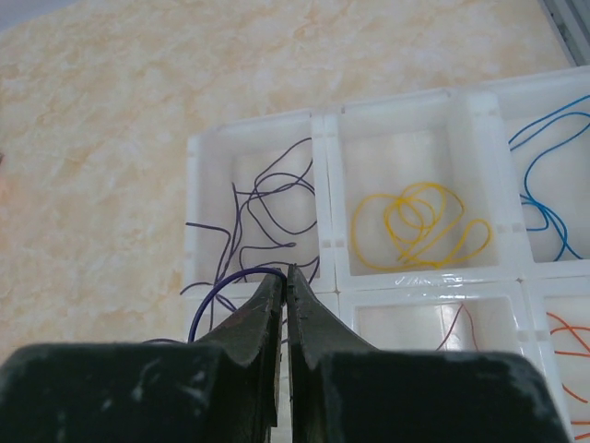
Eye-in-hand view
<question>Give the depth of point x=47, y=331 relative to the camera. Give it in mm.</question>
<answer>about 389 millimetres</answer>
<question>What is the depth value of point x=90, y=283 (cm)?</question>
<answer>about 39.2 centimetres</answer>
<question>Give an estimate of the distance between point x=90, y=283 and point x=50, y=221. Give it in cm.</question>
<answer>about 9.9 centimetres</answer>
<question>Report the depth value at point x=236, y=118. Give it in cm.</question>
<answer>about 40.3 centimetres</answer>
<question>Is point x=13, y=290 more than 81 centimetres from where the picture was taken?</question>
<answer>nope</answer>
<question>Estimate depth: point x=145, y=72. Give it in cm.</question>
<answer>about 44.7 centimetres</answer>
